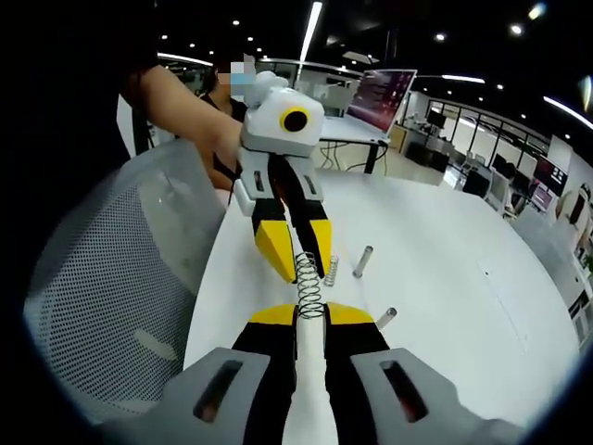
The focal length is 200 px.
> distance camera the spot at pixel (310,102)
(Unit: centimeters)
16.0cm
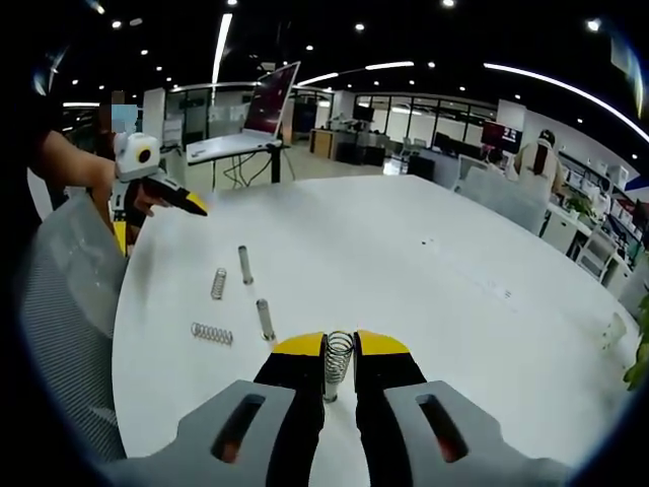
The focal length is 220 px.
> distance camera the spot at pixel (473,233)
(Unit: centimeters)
52.9cm
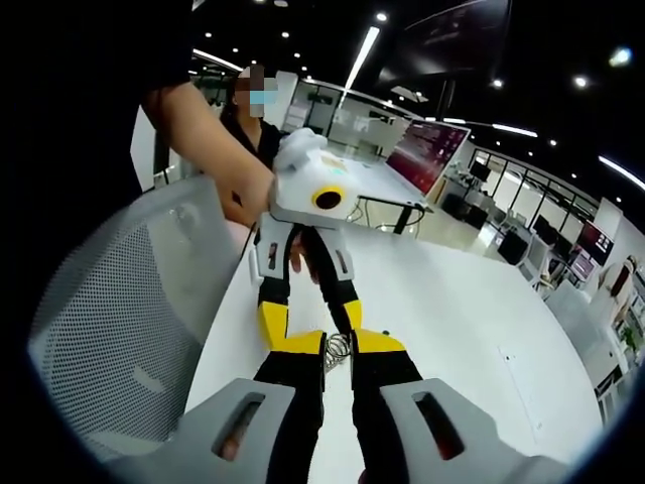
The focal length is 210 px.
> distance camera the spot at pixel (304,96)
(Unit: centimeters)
473.1cm
